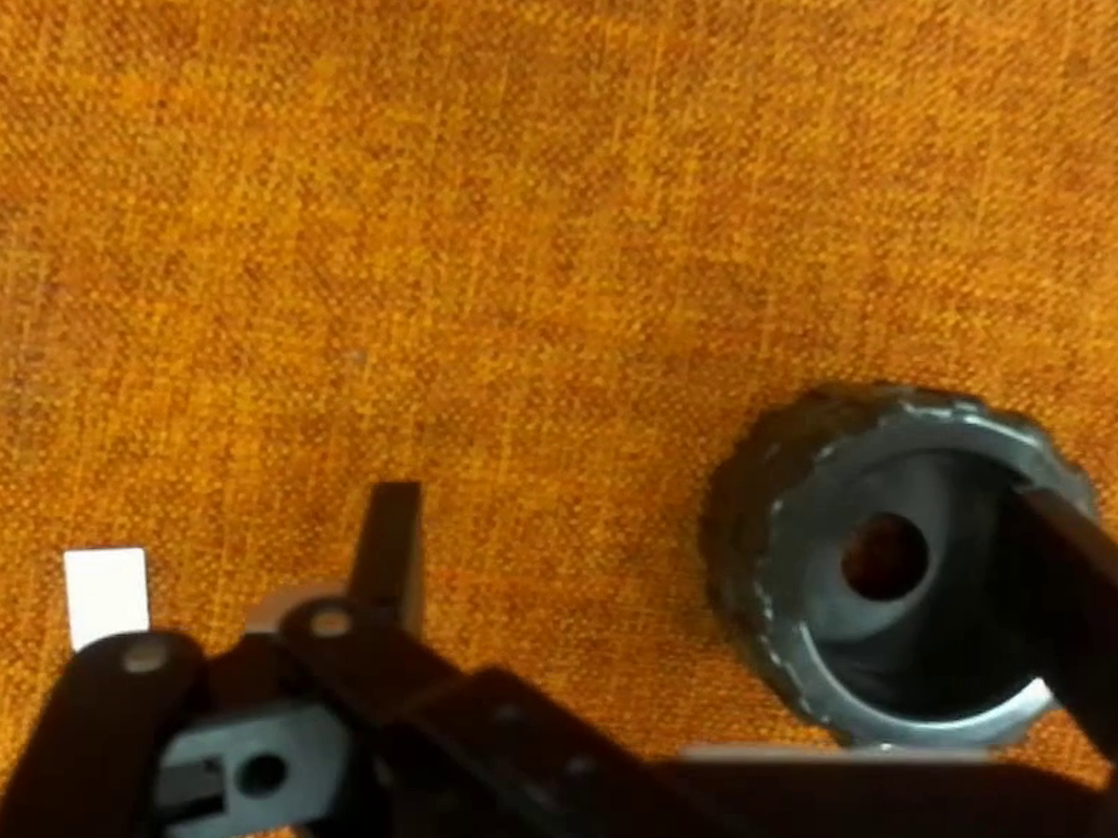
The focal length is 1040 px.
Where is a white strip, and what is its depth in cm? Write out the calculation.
Position in the image: (103, 571)
Opposite edges: (68, 601), (147, 595)
Size in pixels = sqrt((147 - 68)^2 + (601 - 595)^2) = 79 px
True size: about 1.4 cm
Depth = focal length * true size / size in pixels = 1040 * 1.4 / 79 = 18.4 cm
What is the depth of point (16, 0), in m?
0.176
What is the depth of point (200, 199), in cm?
18.1
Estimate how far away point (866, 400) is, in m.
0.175
